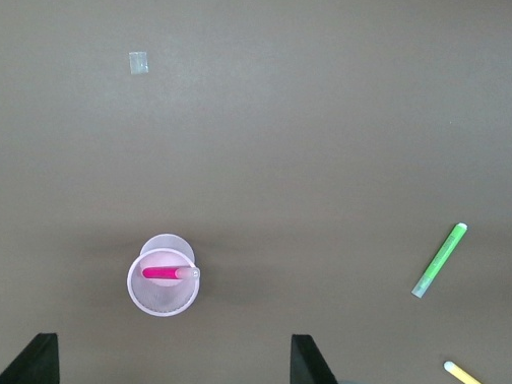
to reach the pink marker near (x=166, y=273) do the jaws go right? (yes/no)
no
How far does the hand need to go straight ahead to be even with the pink marker near (x=166, y=273), in cm?
36.8
